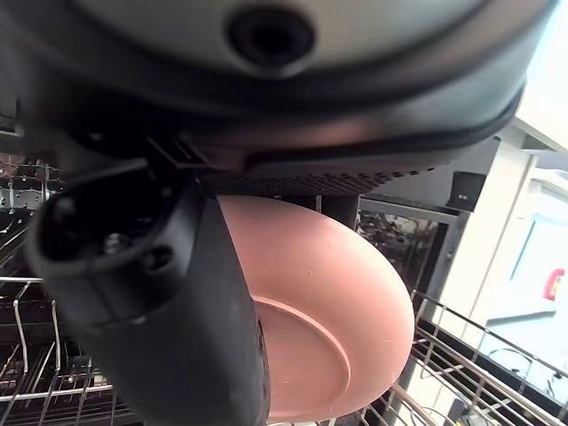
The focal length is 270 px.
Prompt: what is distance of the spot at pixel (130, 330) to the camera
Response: 56 mm

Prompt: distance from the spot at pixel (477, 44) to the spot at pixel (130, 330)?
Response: 81 mm

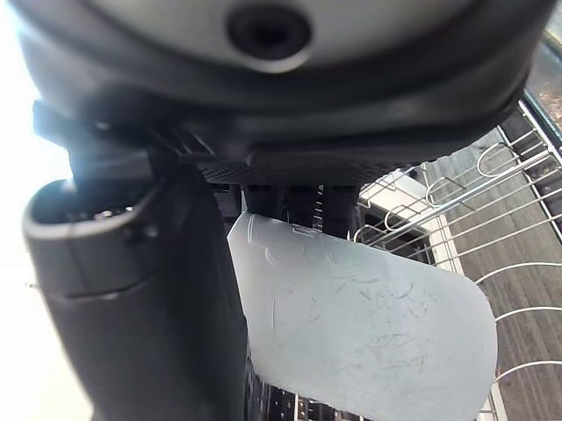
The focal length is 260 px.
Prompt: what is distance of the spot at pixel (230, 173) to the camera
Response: 78 mm

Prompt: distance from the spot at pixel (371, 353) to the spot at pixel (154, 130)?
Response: 93 mm

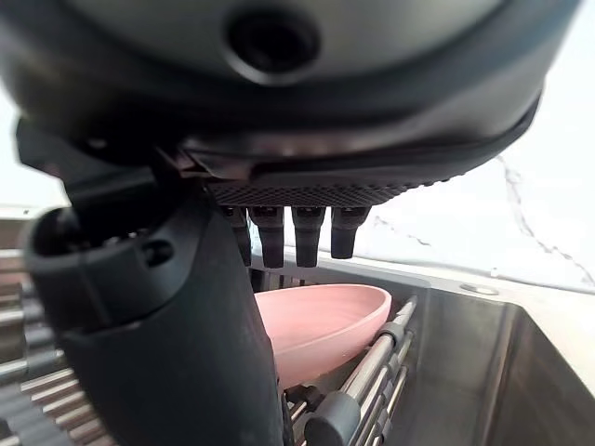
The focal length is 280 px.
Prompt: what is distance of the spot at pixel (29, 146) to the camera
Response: 50 mm

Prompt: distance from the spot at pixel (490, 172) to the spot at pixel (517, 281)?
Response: 127 mm

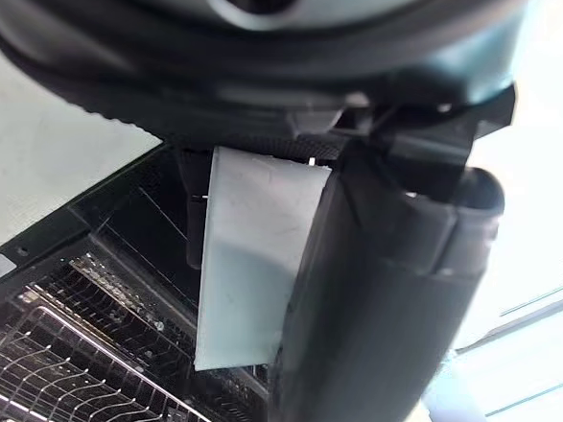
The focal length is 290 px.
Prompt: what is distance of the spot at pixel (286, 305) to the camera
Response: 97 mm

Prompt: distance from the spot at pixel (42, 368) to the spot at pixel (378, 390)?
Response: 378 mm

